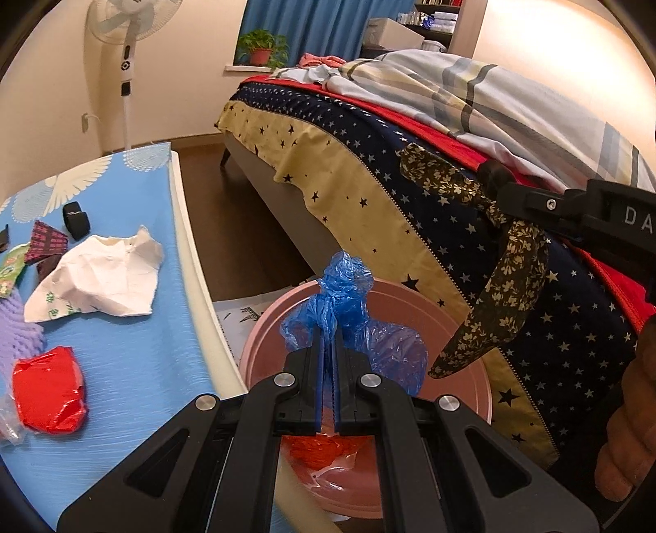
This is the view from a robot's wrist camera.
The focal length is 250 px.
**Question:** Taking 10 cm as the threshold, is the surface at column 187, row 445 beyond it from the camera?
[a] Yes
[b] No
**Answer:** [b] No

